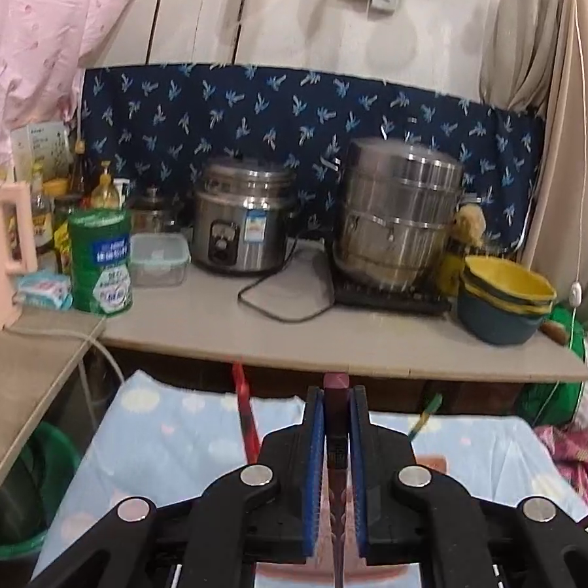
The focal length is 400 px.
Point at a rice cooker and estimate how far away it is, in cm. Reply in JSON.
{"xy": [241, 222], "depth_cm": 87.8}
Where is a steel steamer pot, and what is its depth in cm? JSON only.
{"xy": [401, 215], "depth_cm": 82.7}
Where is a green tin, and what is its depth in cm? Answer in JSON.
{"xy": [100, 261], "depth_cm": 62.7}
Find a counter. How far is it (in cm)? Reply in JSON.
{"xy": [335, 339], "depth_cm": 77.4}
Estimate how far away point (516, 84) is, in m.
1.069
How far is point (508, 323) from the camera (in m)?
0.827
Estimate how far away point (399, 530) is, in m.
0.066
